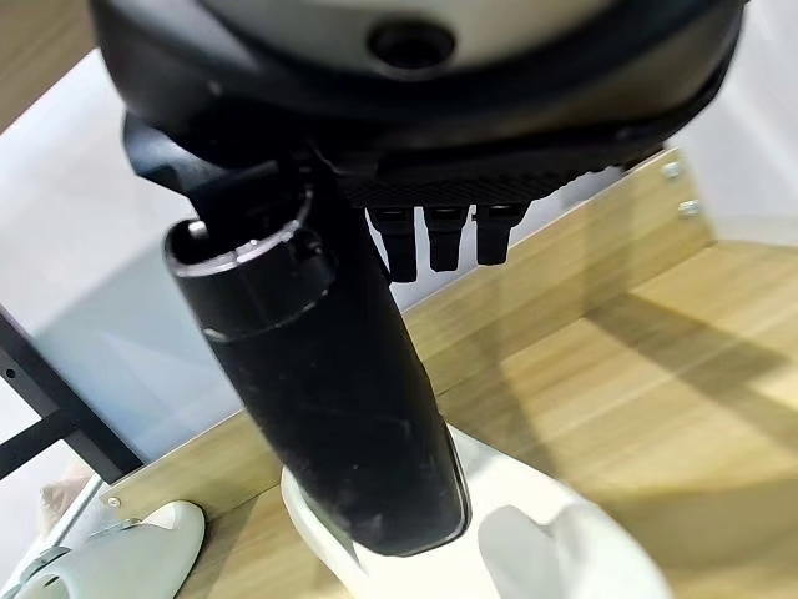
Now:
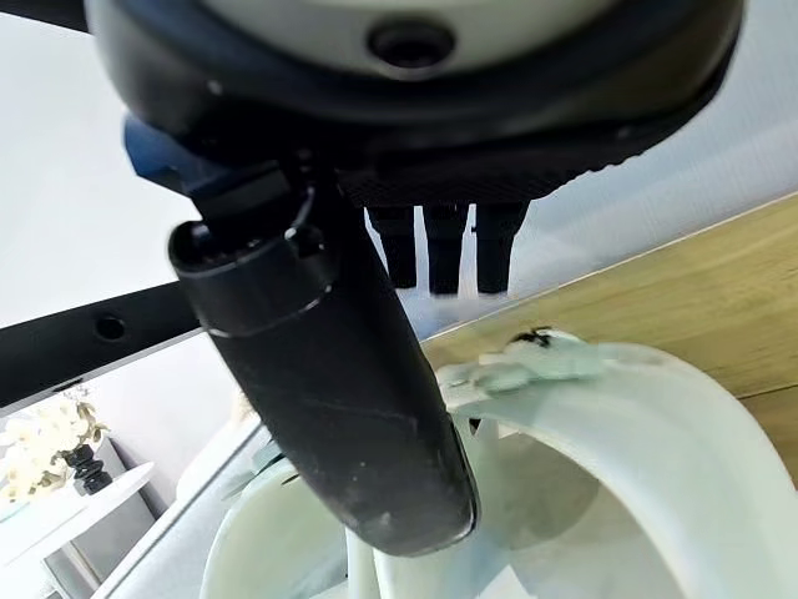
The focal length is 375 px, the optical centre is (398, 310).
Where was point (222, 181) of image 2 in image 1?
on the gripper
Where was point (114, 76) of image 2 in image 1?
on the gripper
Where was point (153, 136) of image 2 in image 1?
on the gripper
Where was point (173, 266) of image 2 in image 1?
on the gripper
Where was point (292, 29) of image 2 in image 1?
on the gripper
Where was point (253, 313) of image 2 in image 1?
on the gripper
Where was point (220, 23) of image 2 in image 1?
on the gripper
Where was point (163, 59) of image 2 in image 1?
on the gripper
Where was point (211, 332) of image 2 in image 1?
on the gripper
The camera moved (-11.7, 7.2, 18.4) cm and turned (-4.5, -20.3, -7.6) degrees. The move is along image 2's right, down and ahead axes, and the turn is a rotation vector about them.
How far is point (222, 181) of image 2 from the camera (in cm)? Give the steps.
In image 1: it moves with the camera, so can't triangulate
Estimated depth ≈ 5.3 cm
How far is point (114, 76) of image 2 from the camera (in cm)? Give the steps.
In image 1: it moves with the camera, so can't triangulate
Estimated depth ≈ 5.5 cm
